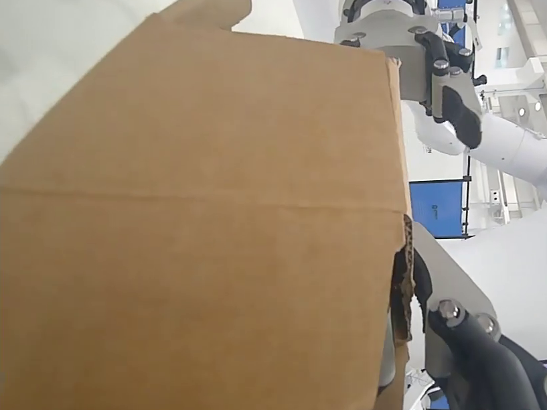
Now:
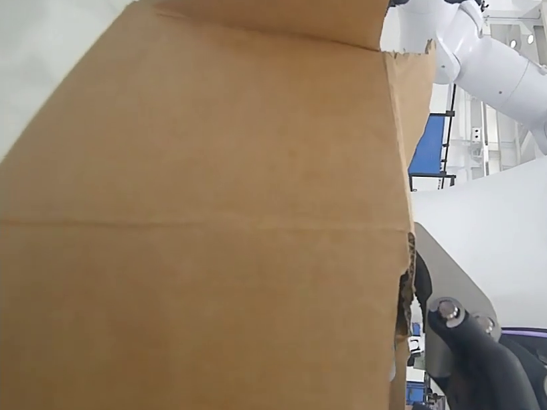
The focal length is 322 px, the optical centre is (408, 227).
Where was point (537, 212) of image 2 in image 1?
[543, 253]
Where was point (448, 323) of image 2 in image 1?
on the gripper
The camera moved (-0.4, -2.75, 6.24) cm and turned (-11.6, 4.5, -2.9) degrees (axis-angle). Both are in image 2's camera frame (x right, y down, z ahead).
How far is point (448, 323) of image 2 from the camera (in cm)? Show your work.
Match in image 1: it moves with the camera, so can't triangulate
Depth by eye ≈ 8.5 cm
